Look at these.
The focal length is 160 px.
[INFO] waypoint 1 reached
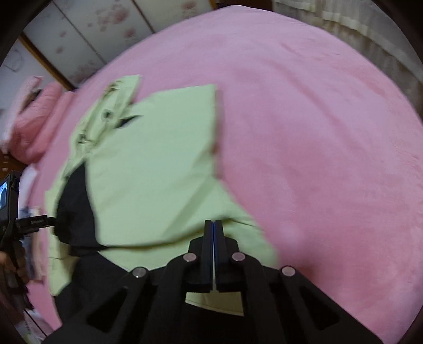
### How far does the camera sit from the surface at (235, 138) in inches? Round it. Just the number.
7

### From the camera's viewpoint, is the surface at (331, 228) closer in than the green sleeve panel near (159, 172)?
Yes

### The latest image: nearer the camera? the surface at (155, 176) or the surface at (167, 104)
surface at (155, 176)

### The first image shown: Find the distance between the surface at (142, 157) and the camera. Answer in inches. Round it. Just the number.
9

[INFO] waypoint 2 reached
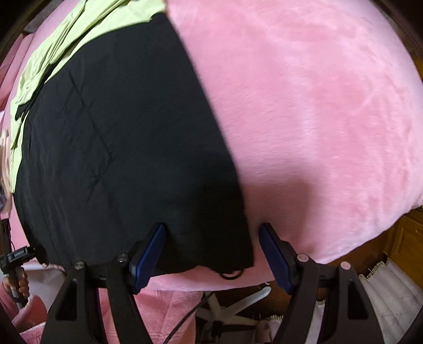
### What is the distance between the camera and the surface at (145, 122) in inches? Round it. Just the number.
4

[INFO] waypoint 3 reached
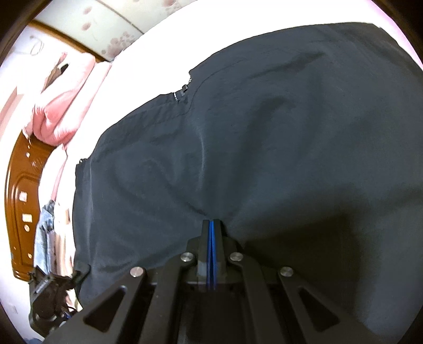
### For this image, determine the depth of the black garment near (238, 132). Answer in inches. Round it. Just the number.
4

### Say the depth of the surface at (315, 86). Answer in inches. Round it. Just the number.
3

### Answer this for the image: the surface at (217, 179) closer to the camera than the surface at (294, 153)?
No

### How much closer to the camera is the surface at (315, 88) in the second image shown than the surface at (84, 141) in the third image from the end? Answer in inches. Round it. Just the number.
11

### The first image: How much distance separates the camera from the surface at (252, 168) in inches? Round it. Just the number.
7

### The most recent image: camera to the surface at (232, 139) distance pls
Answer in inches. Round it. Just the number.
5

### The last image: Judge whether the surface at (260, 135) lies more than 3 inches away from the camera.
Yes

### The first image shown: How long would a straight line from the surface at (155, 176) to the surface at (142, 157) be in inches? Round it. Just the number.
2

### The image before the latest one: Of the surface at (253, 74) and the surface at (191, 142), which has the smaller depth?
surface at (253, 74)

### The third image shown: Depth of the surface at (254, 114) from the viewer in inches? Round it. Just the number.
4

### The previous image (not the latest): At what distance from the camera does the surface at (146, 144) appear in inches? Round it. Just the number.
4

